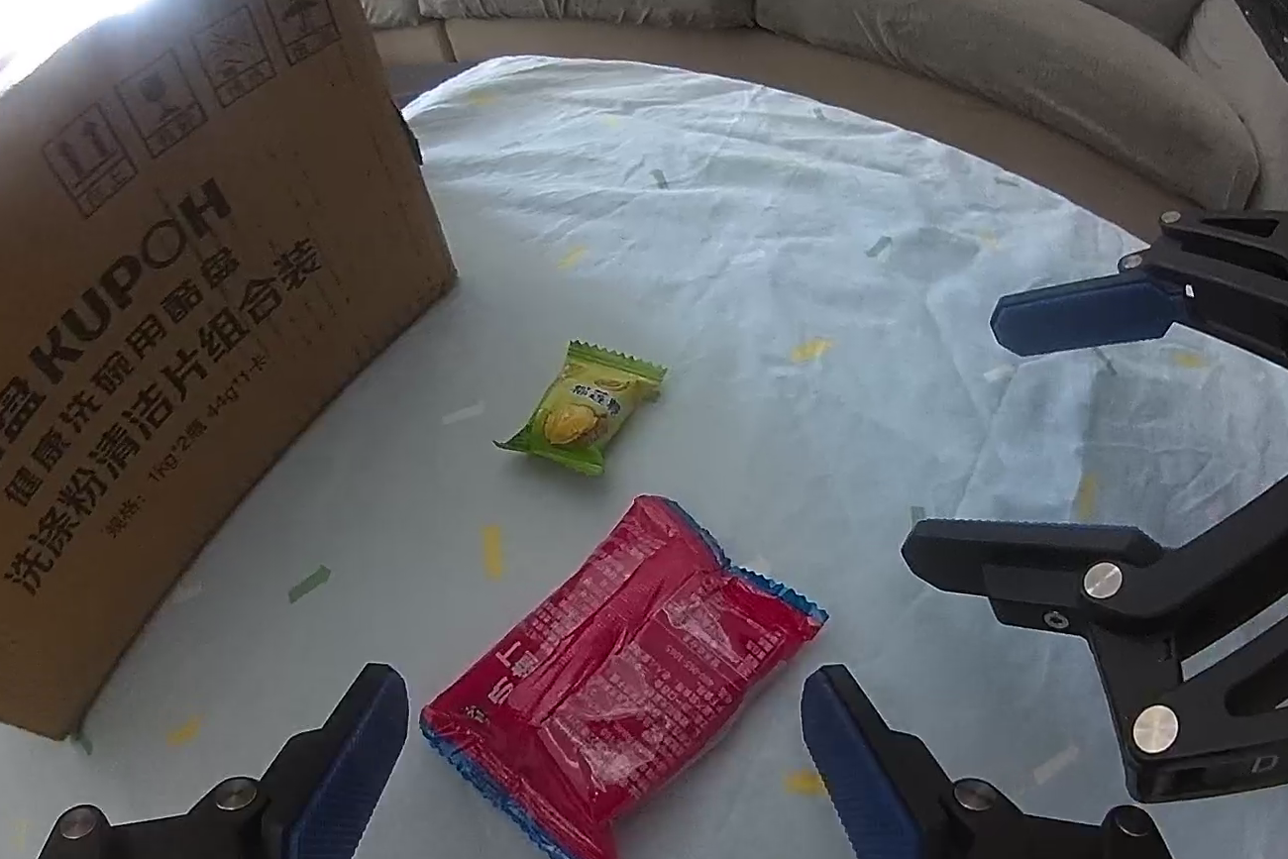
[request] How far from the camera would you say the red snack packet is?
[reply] I'd estimate 0.120 metres.
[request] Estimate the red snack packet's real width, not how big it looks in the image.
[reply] Around 0.046 metres, I'd say.
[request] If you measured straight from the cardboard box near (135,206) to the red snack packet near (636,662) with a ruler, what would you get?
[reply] ~0.157 metres
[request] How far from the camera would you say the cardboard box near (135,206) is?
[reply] Roughly 0.098 metres from the viewpoint.
